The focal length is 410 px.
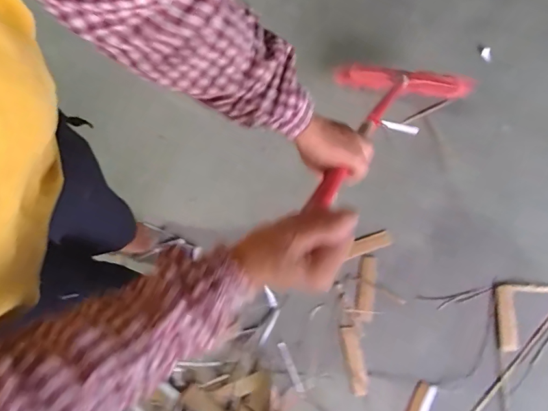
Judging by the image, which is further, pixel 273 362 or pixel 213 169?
pixel 213 169

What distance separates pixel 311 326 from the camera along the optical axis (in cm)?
111.2

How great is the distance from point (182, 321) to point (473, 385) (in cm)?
107.2

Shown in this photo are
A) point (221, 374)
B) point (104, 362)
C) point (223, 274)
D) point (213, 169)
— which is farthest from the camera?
point (213, 169)

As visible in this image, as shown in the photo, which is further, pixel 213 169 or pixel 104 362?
pixel 213 169

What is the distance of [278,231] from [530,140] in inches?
47.54

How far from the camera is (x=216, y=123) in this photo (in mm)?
1215

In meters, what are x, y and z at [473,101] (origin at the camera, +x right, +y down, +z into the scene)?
(0.607, -0.316, 1.257)

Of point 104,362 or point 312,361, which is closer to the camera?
point 104,362

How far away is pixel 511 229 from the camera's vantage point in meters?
1.16

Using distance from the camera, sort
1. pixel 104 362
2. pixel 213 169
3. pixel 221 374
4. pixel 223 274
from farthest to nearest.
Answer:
pixel 213 169 → pixel 221 374 → pixel 223 274 → pixel 104 362

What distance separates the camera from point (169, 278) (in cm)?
32.1

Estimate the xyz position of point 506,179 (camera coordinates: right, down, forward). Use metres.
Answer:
(0.673, -0.076, 1.191)

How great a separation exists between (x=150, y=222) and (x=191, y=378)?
0.43 metres

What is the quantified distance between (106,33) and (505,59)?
1348 mm

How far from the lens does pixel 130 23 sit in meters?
0.30

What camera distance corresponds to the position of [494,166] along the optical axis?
1.20 m

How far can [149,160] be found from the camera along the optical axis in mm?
1176

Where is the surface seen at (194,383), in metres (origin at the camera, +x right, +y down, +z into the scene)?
(-0.201, 0.448, 1.040)

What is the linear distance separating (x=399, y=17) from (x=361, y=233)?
30.47 inches

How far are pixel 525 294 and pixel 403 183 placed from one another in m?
0.45

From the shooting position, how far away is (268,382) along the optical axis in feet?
3.51

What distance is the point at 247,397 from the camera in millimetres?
1051
